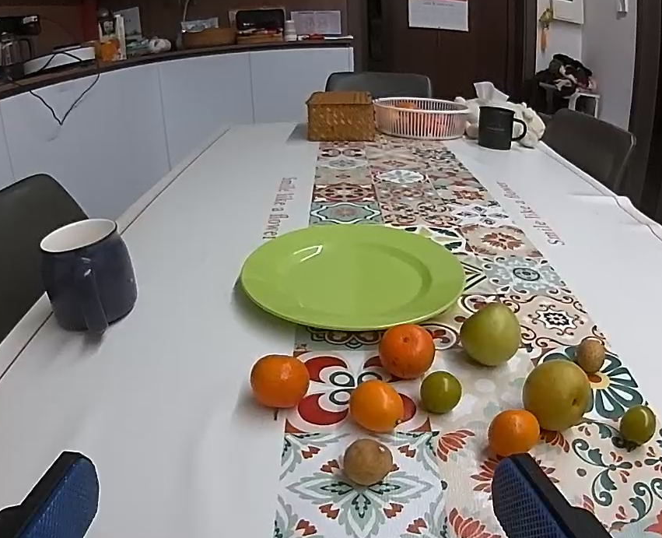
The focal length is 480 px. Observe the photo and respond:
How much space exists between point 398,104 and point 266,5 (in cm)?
133.7

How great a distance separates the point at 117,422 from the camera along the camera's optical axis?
0.31 metres

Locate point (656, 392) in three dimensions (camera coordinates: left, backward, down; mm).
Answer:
(-279, -329, 95)

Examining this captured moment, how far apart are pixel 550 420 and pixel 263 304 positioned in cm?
25.2

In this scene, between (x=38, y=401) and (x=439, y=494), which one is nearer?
(x=439, y=494)

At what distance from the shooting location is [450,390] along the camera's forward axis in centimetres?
31.4

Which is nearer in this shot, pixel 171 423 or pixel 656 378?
pixel 171 423

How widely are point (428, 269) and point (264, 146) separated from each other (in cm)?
70.0

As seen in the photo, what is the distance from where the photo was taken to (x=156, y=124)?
2.01m

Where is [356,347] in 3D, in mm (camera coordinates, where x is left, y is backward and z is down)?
(-21, -391, 64)

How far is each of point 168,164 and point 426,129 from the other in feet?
4.71

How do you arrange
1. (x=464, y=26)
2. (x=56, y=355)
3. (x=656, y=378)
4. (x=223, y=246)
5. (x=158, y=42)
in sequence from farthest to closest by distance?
1. (x=464, y=26)
2. (x=158, y=42)
3. (x=223, y=246)
4. (x=56, y=355)
5. (x=656, y=378)

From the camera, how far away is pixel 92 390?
34.0 cm

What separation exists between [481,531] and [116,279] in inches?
14.46

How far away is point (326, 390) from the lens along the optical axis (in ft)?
1.13

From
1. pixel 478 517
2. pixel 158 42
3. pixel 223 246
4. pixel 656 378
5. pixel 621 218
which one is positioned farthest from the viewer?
pixel 158 42

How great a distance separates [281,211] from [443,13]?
2220 millimetres

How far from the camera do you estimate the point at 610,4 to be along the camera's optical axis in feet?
5.86

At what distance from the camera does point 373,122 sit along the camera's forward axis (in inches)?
43.79

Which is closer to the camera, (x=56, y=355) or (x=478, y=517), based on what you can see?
(x=478, y=517)

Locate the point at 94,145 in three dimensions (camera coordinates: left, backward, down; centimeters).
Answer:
(79.2, -145.3, -43.8)

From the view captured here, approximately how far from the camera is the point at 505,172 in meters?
0.90

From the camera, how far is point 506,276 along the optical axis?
50.5cm
